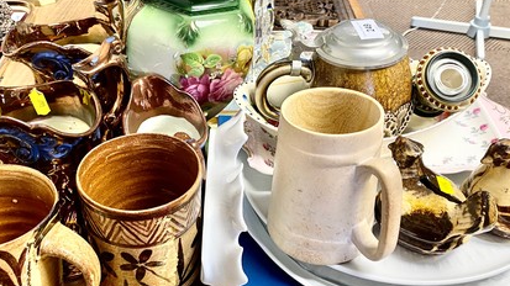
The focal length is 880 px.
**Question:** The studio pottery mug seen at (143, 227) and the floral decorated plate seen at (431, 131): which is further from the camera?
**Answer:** The floral decorated plate.

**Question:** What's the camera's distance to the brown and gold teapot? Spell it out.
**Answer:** Eighty-three centimetres.

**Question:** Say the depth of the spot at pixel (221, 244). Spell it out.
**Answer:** Seventy-six centimetres.

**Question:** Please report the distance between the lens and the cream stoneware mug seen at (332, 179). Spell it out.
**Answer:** Seventy-three centimetres.

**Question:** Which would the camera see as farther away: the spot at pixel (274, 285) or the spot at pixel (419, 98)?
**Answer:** The spot at pixel (419, 98).

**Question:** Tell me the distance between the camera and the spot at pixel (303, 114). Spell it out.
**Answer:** Seventy-eight centimetres.

